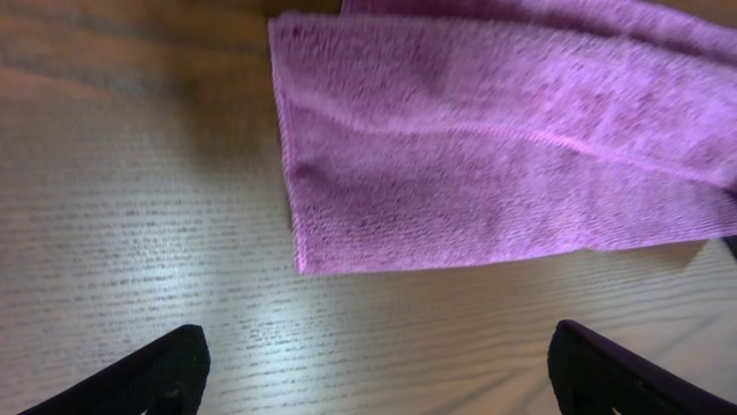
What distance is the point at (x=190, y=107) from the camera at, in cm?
14.4 cm.
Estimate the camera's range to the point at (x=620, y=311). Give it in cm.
26.6 cm.
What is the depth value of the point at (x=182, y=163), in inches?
5.9 in.
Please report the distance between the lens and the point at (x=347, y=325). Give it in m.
0.198 m.
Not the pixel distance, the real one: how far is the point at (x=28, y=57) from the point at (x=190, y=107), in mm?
51 mm.
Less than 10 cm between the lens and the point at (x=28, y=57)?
No.
